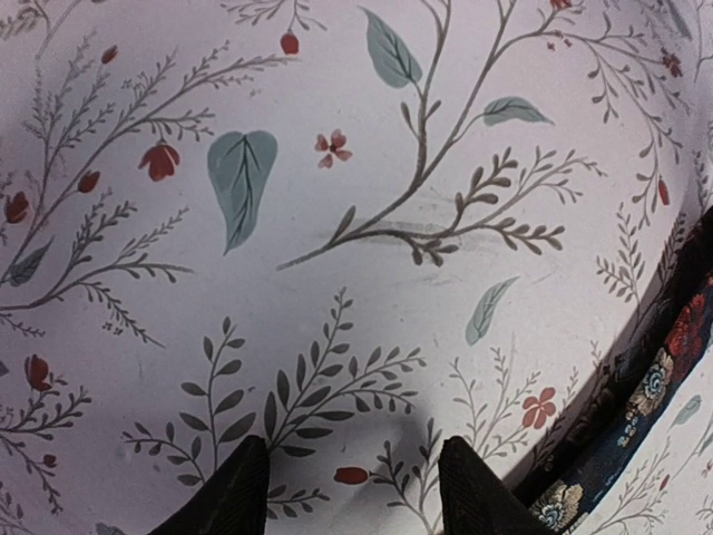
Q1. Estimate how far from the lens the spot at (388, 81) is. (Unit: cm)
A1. 10.6 cm

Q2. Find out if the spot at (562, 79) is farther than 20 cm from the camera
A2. no

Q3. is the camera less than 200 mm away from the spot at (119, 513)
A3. yes

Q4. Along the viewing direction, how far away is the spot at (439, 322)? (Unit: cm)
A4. 10.3 cm

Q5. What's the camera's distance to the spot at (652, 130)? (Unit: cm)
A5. 12.0 cm

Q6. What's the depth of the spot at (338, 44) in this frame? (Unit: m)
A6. 0.104 m

